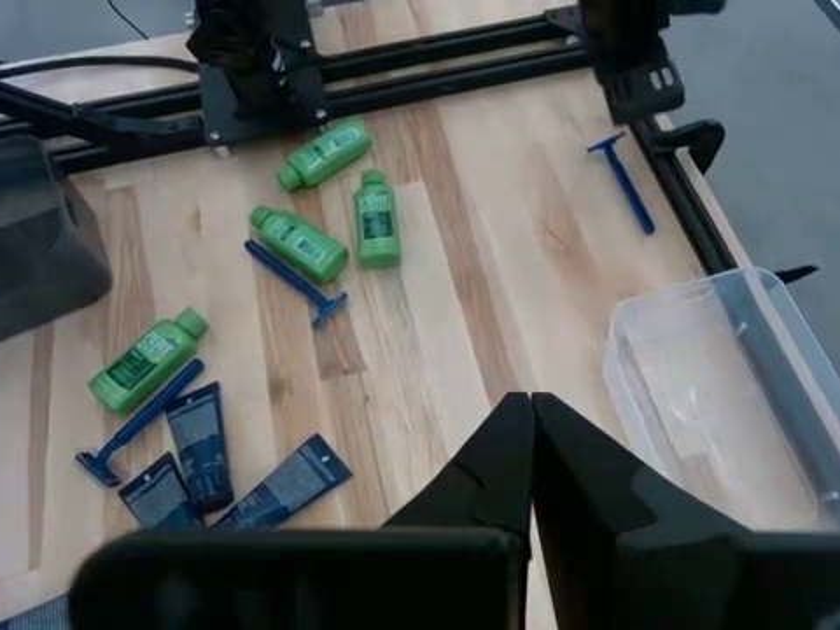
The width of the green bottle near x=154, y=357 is 1.5 in.
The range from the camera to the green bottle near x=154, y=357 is 18.2 in.
